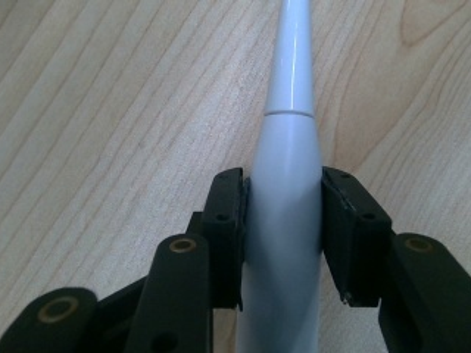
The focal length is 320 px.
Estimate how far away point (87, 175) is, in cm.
11.4
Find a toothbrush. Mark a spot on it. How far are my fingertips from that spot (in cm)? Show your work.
Where the fingertips would meet: pixel (274, 197), depth ~ 11.4 cm
Toothbrush: pixel (283, 183), depth ~ 8.6 cm
Forward = object depth - fingertip depth = 8.6 - 11.4 = -2.8 cm
Right of the fingertips ~ 0.0 cm
Down from the fingertips ~ -0.6 cm
Total distance = sqrt(forward**2 + right**2 + down**2) = sqrt((-2.8)**2 + 0.0**2 + (-0.6)**2) = 2.9 cm
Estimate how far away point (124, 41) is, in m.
0.115
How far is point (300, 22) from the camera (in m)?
0.092
